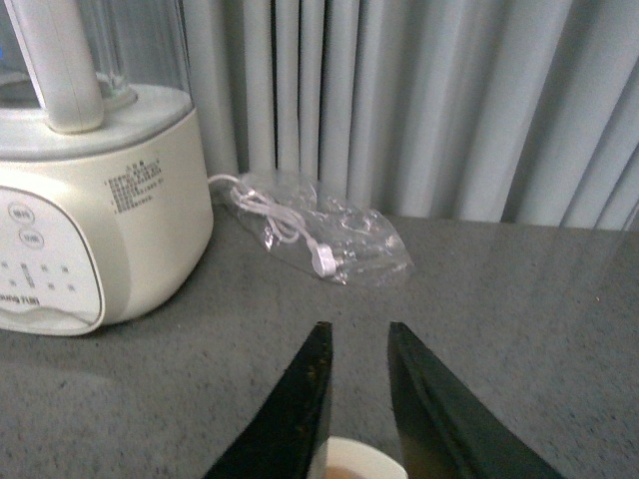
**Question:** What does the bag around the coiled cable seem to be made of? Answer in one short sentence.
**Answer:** It seems to be made of clear plastic.

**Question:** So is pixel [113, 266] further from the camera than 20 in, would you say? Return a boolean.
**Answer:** False

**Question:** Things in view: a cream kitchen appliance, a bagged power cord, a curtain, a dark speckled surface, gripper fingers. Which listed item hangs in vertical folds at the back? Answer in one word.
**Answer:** Curtain

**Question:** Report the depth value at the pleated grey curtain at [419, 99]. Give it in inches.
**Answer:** Approx. 19.4 in.

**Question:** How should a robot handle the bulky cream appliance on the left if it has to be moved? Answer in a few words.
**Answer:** Support its base and keep it upright.

